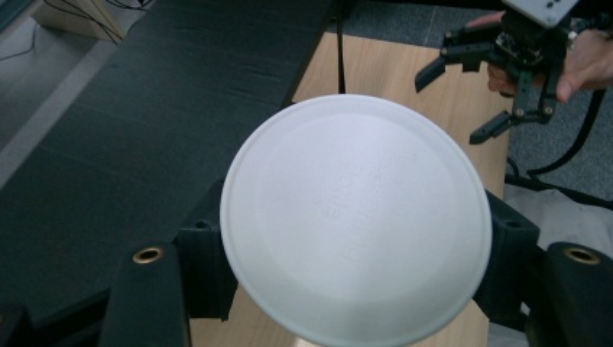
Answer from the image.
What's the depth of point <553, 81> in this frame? approximately 11 inches
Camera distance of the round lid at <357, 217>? approximately 3 inches
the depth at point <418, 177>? approximately 3 inches
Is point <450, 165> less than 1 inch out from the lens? no
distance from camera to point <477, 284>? approximately 3 inches
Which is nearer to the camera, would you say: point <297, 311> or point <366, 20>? point <297, 311>
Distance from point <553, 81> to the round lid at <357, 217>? approximately 12 inches
